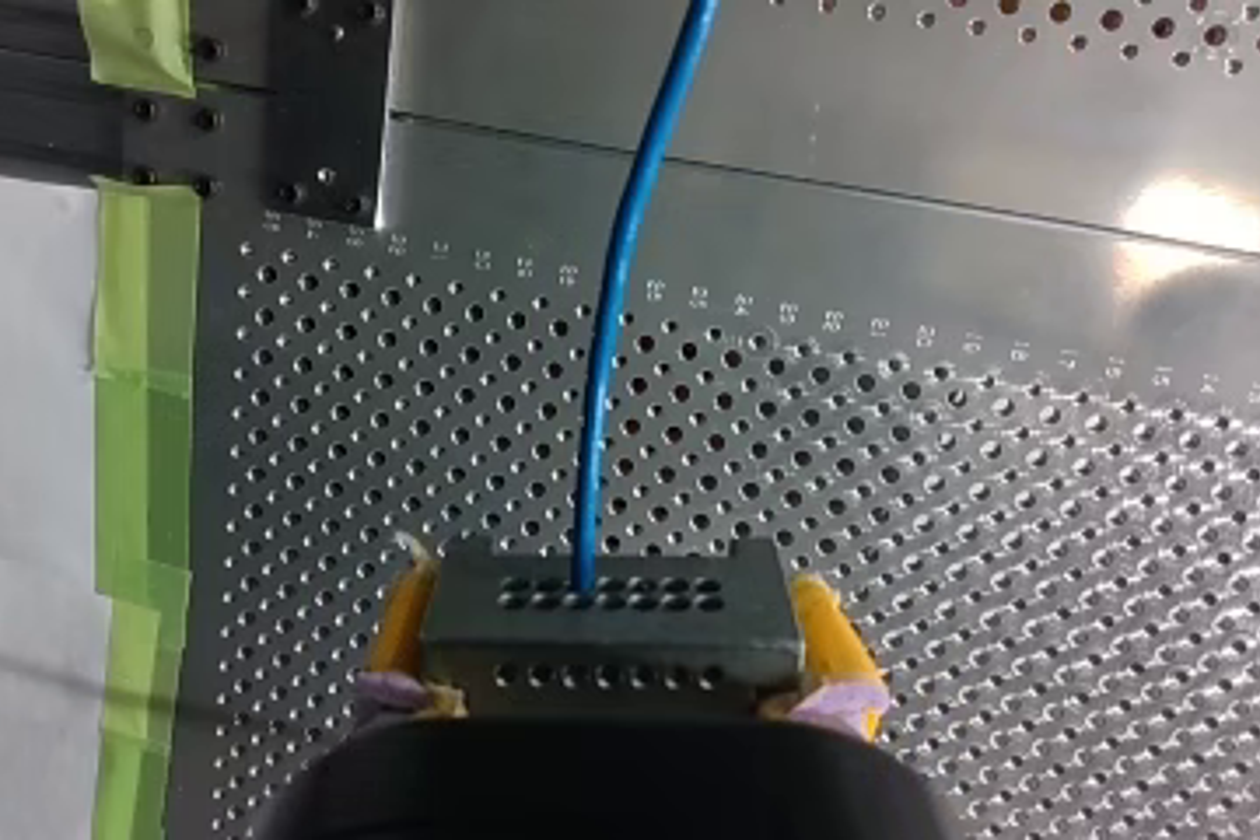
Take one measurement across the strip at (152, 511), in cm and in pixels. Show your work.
Real size: about 4.7 cm
Edges: (100, 510), (188, 513)
Size in the image = sqrt((188 - 100)^2 + (513 - 510)^2) = 88 px
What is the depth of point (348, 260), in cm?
48.5
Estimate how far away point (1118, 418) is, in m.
0.458
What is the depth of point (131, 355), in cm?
51.5
